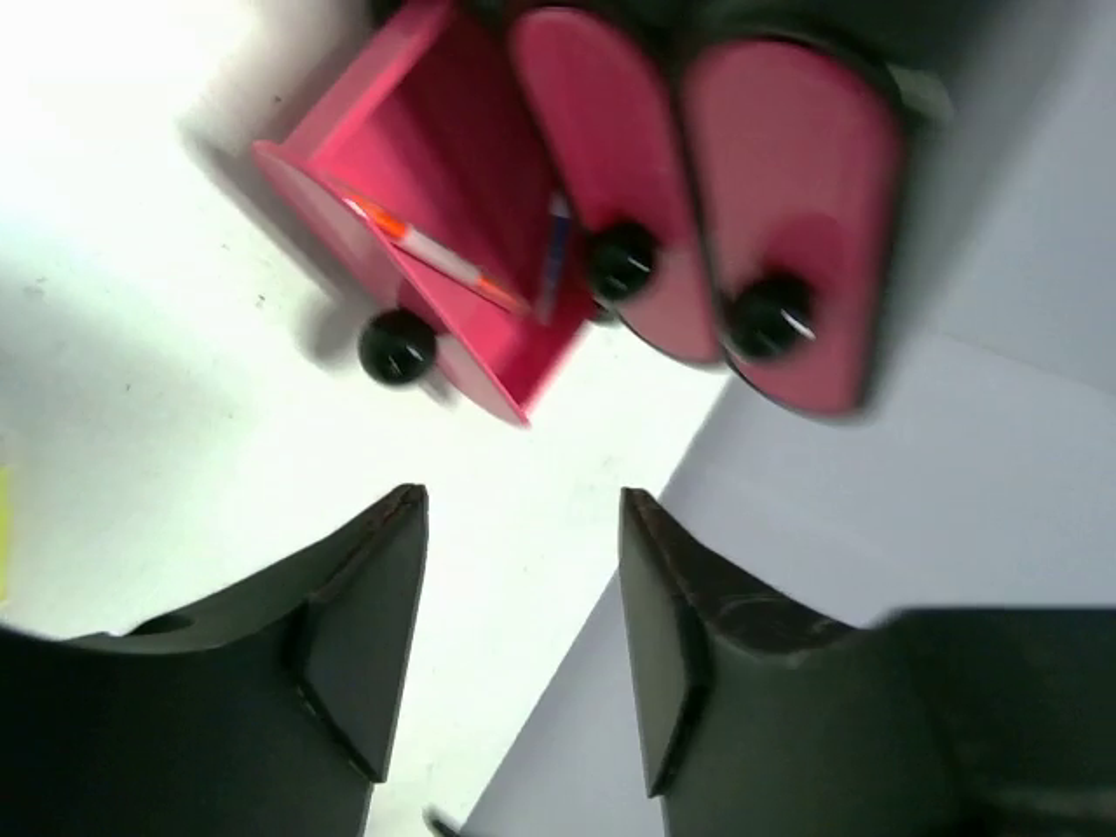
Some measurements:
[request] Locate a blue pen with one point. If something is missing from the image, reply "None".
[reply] x=557, y=255
